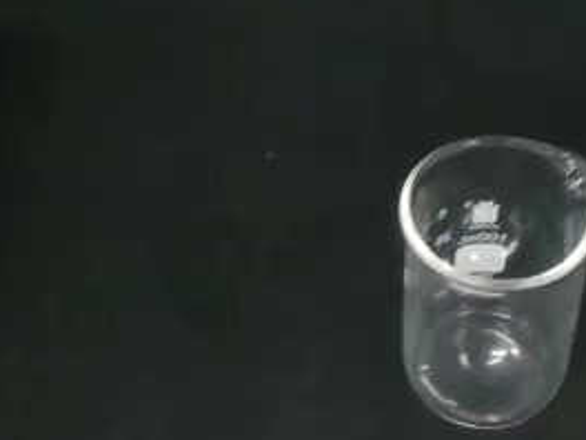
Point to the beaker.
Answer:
[500,287]

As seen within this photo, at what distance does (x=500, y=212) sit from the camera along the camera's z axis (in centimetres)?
38.9

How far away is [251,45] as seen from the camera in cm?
51.2

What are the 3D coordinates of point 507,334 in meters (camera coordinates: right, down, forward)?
(0.058, 0.031, 0.366)

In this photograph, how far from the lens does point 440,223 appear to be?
38.7 centimetres

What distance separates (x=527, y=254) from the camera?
39.4 centimetres

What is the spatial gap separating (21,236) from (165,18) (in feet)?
0.372

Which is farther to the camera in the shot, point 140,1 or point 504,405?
point 140,1

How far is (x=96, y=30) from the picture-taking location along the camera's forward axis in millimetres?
519

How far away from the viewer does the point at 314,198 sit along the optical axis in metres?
0.463

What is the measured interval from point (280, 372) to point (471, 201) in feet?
0.271

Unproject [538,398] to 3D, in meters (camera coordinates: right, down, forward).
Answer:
(0.073, 0.053, 0.398)

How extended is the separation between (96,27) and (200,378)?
6.51 inches

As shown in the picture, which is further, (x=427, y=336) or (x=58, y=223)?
(x=58, y=223)

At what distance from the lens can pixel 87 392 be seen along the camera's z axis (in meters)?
0.417

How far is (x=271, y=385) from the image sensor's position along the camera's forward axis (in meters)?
0.416

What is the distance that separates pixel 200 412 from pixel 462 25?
0.629 feet
